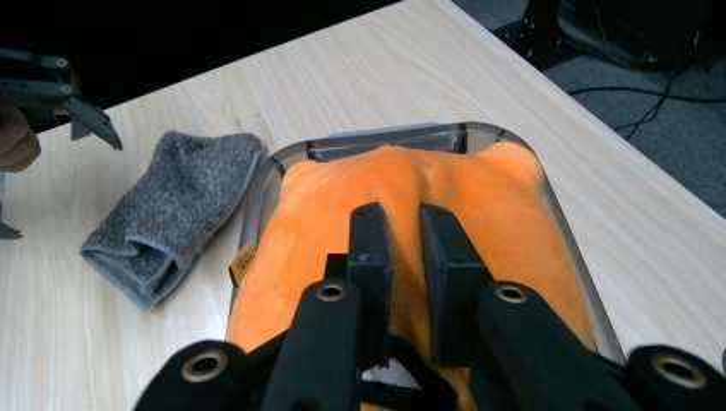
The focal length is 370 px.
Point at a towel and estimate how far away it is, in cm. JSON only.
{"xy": [166, 235], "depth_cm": 29.0}
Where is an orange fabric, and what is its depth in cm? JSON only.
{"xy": [485, 184], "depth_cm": 10.9}
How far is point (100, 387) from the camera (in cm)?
28.6
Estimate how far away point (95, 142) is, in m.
0.438
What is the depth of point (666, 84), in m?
1.328
